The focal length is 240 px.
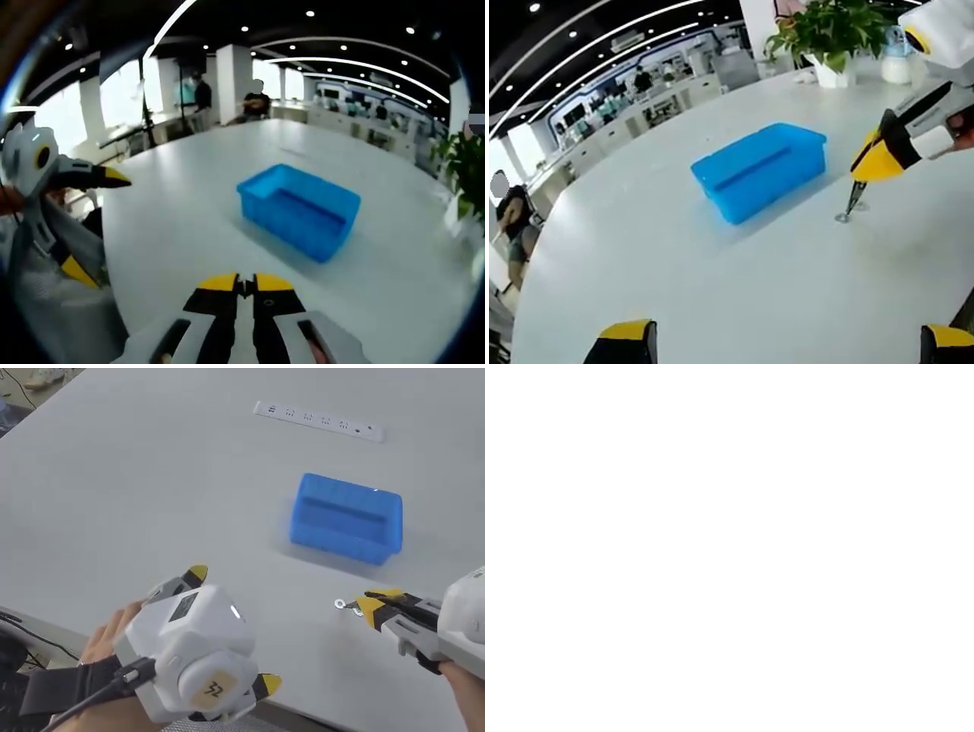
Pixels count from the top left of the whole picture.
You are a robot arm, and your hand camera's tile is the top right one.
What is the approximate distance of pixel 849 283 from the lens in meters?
0.17

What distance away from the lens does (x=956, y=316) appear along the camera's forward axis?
9.9cm

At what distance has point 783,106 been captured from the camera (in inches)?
25.42

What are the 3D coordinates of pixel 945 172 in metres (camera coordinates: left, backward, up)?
(-0.282, -0.226, 0.022)

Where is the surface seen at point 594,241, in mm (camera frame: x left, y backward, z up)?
(284, -416, -106)

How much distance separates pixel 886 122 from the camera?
0.579 feet

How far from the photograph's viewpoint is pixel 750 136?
0.38 m

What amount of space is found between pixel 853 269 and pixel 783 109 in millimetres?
525

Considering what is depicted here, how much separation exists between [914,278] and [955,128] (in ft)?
0.43

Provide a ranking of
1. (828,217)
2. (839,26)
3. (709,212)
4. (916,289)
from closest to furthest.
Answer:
1. (916,289)
2. (828,217)
3. (709,212)
4. (839,26)

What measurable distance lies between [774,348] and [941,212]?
22.7 cm

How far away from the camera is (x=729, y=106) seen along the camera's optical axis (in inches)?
33.15

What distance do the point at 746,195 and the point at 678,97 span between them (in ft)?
9.18

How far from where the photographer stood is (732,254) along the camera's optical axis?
0.851ft

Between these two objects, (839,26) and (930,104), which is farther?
(839,26)

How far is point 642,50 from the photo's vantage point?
4198 mm

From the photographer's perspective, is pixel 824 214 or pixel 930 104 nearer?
pixel 930 104

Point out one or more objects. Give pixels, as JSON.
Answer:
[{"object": "tweezers", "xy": [851, 199]}]
